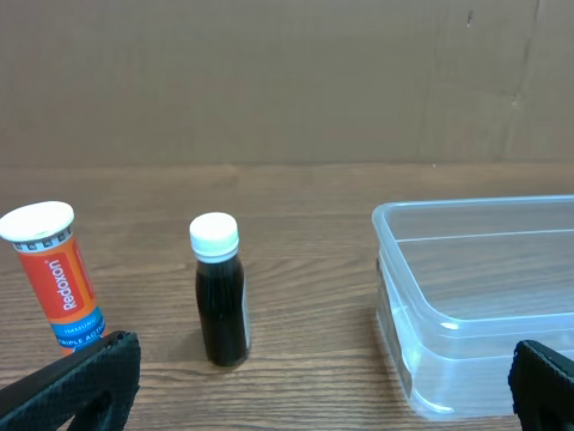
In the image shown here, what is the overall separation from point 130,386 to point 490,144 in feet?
2.12

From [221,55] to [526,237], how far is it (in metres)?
0.44

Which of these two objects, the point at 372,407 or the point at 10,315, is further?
the point at 10,315

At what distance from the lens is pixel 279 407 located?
0.860 ft

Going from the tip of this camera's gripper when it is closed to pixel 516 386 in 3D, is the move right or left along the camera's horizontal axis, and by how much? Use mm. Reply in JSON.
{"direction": "right", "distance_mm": 47}

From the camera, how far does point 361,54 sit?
536 mm

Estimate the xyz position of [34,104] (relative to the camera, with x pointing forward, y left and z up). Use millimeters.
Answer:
(566, 346, 152)

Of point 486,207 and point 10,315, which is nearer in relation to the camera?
point 486,207

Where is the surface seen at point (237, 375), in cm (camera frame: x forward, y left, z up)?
(28.6, 3.5, -11.6)

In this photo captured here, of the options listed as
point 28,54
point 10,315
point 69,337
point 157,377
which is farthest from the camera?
point 28,54

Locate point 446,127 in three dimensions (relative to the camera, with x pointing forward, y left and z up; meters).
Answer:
(0.590, -0.251, 0.139)

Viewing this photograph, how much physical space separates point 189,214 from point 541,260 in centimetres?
38.2

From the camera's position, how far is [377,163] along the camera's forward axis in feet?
2.02

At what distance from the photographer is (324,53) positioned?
535 millimetres

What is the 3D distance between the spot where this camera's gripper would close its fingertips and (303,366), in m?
0.21

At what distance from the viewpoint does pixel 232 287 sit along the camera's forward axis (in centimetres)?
26.3

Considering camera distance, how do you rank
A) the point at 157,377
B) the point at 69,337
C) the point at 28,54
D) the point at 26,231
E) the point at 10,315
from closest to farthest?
the point at 26,231, the point at 69,337, the point at 157,377, the point at 10,315, the point at 28,54

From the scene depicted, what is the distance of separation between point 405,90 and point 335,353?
1.367ft

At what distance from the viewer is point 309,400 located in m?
0.27

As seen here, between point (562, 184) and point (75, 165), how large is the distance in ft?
2.40

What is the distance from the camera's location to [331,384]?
275mm

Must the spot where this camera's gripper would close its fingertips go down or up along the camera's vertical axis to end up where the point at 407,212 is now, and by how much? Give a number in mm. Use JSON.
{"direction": "up", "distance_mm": 36}

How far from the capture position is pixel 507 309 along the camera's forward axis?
1.079ft

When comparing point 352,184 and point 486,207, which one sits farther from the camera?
point 352,184

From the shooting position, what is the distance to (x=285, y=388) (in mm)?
274

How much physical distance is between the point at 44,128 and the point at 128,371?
0.60 m

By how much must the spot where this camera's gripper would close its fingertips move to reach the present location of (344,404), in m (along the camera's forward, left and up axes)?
(0.167, -0.032, -0.095)
